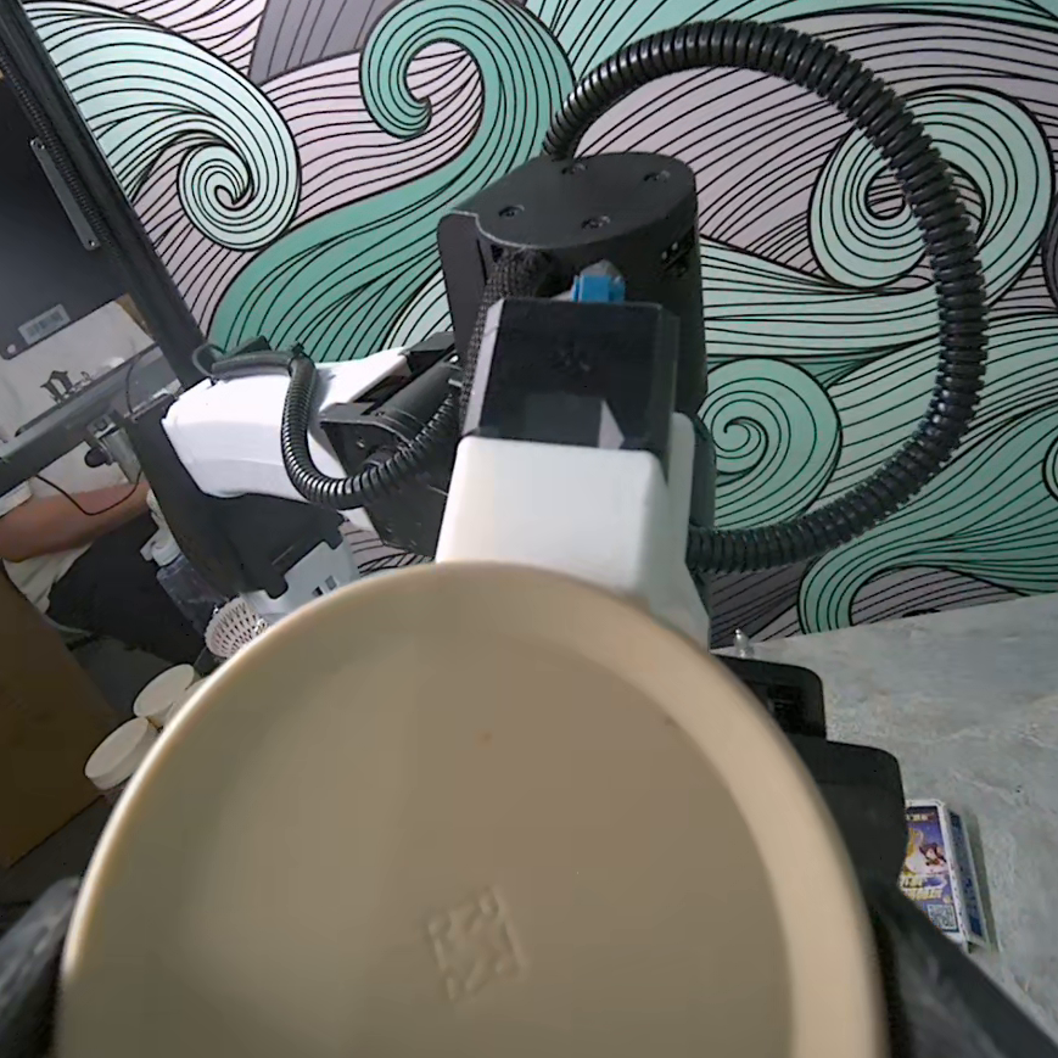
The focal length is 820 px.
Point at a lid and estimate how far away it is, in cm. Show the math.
Position in the image: (468, 941)
Endpoints: (87, 880), (852, 880)
Apparent size = 852 - 87 = 765 px
Physical size ~ 7.8 cm
Distance from the camera = focal length * physical size / apparent size = 820 * 7.8 / 765 = 8.4 cm
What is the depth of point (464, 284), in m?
0.226
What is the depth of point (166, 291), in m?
0.791
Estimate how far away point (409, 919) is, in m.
0.083
